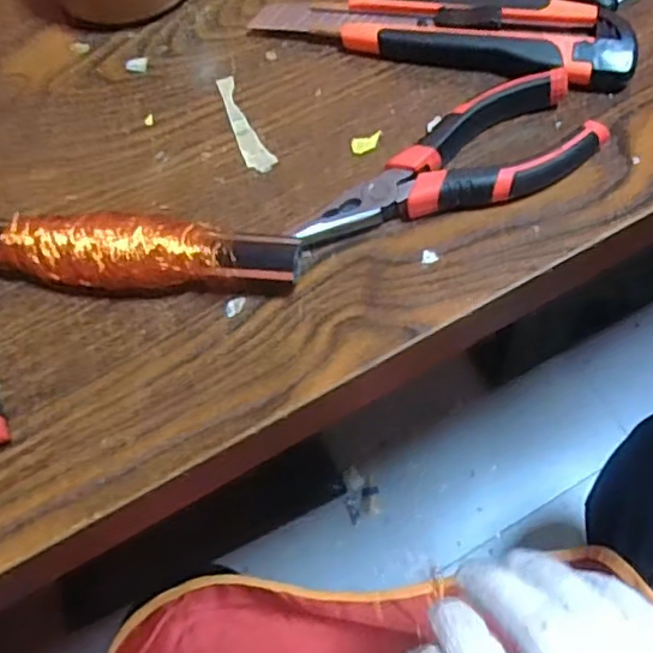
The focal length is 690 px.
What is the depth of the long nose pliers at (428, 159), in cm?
30.9
